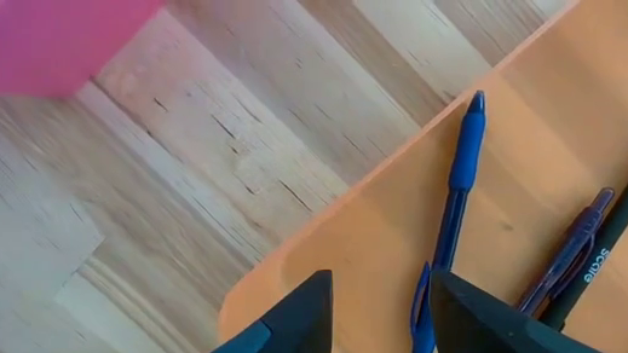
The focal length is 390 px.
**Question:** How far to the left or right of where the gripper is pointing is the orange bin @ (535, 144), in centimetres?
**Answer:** I'd say 8 cm right.

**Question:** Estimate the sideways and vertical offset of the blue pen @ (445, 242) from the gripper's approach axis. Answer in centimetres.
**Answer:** Move 4 cm right and 2 cm down.

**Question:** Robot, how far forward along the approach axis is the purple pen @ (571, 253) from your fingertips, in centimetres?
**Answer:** Something like 8 cm.

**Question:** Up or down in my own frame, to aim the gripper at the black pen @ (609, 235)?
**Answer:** It's down.

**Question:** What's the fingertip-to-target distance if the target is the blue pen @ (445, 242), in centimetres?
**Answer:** 9 cm, roughly.

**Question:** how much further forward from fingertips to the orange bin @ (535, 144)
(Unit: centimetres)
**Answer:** Close to 10 cm.

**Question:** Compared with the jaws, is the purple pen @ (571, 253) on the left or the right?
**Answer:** Pretty sure it's right.

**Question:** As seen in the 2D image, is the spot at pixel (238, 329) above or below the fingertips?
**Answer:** The spot at pixel (238, 329) appears below the fingertips in the 2D image.

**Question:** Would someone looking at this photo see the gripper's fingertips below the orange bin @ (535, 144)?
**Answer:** Yes.

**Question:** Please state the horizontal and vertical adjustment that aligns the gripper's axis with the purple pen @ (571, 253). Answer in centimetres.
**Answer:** Shift 10 cm right and 3 cm down.

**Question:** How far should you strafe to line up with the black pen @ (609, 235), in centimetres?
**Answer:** About 12 cm right.

